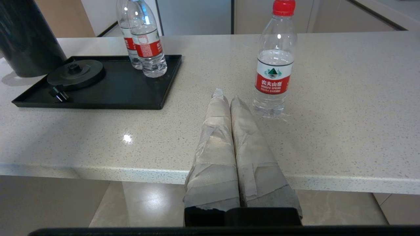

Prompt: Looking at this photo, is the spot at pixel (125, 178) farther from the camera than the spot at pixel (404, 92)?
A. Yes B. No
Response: B. No

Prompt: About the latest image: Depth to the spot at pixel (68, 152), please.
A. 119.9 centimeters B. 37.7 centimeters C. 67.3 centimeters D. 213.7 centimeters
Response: B. 37.7 centimeters

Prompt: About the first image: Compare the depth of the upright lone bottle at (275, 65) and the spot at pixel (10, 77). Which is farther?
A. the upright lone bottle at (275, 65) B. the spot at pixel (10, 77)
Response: B. the spot at pixel (10, 77)

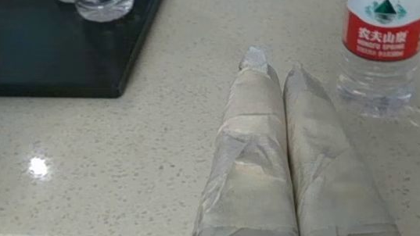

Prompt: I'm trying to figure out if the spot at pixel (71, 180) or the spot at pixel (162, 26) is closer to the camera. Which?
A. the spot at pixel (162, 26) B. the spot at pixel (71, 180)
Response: B. the spot at pixel (71, 180)

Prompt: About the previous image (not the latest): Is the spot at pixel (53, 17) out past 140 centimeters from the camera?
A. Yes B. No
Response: A. Yes

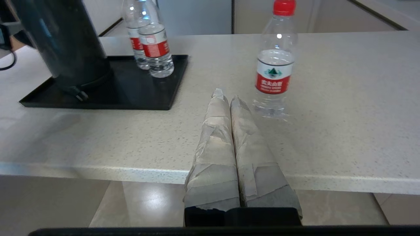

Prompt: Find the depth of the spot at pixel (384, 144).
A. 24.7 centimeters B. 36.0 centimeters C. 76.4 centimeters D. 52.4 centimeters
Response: B. 36.0 centimeters

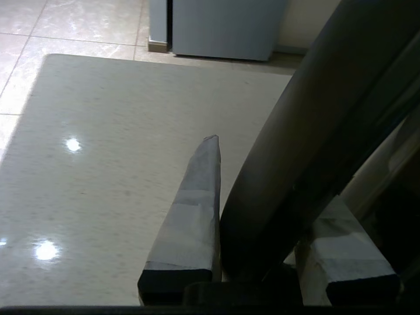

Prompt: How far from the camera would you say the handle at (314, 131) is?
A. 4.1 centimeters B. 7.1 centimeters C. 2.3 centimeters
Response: B. 7.1 centimeters

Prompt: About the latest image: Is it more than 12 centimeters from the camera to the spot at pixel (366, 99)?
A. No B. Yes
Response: A. No

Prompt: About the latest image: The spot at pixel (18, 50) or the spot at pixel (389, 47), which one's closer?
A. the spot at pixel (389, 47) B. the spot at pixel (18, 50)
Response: A. the spot at pixel (389, 47)

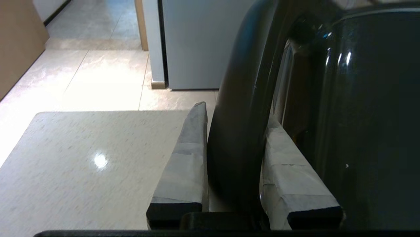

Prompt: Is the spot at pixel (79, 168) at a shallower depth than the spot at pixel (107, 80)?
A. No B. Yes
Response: B. Yes

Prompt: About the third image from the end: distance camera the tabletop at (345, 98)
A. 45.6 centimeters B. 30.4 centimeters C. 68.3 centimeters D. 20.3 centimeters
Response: A. 45.6 centimeters

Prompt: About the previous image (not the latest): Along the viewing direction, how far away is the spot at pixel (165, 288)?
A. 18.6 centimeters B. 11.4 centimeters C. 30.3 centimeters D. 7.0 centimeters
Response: D. 7.0 centimeters

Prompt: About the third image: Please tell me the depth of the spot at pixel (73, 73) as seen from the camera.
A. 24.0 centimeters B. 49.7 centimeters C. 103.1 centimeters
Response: B. 49.7 centimeters

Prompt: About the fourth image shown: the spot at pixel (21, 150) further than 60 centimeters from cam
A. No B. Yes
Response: A. No

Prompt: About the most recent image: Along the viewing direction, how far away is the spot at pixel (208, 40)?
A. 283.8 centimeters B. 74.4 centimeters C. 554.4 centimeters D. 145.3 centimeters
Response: D. 145.3 centimeters

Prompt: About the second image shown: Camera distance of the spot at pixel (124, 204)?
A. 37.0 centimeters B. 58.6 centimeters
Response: A. 37.0 centimeters

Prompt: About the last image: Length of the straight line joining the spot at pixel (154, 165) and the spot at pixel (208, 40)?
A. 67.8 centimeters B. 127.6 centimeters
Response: B. 127.6 centimeters

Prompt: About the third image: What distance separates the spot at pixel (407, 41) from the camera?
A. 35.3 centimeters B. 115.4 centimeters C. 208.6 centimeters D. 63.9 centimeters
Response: D. 63.9 centimeters

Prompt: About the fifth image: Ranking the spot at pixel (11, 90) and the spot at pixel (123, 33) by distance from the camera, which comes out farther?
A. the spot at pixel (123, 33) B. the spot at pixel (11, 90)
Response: A. the spot at pixel (123, 33)

